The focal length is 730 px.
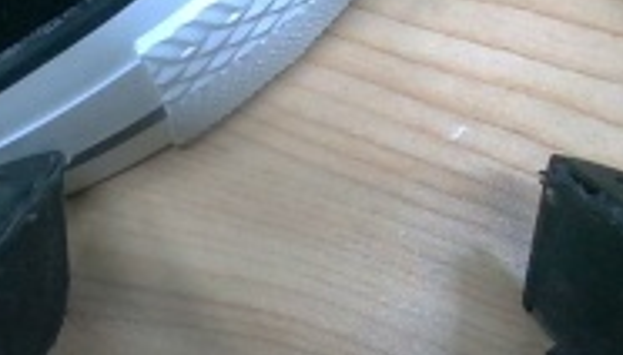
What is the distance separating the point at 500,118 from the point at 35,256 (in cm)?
8.1

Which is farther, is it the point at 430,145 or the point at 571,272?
the point at 430,145

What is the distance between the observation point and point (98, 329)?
122mm

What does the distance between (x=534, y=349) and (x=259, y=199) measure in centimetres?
5.0

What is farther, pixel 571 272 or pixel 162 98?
pixel 162 98

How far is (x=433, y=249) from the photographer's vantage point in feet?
0.406

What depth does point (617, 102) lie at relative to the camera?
131mm

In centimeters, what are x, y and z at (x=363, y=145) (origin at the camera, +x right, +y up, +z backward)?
(0.8, 0.5, -12.2)

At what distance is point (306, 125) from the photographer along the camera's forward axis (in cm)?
12.3

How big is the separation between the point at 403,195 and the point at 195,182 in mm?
37

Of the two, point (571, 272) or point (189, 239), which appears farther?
point (189, 239)

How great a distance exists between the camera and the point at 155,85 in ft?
0.366

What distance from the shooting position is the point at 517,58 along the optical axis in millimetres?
134

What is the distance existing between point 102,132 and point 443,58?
61 millimetres

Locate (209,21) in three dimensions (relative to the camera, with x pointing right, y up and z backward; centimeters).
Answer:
(-1.6, 2.4, -10.9)

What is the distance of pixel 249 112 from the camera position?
0.431ft

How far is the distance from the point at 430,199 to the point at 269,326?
0.110ft

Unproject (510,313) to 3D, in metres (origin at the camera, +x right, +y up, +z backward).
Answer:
(0.032, -0.022, -0.122)

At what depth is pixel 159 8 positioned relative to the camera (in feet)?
0.344

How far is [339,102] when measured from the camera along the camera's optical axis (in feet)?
0.410

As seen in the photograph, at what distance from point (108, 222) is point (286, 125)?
36 millimetres
